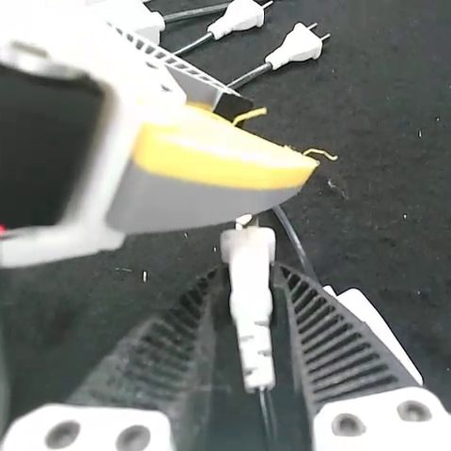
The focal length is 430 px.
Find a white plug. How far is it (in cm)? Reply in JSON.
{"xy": [302, 46], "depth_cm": 27.9}
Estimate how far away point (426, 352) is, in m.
0.20
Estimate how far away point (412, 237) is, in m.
0.23
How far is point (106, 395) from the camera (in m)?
0.08
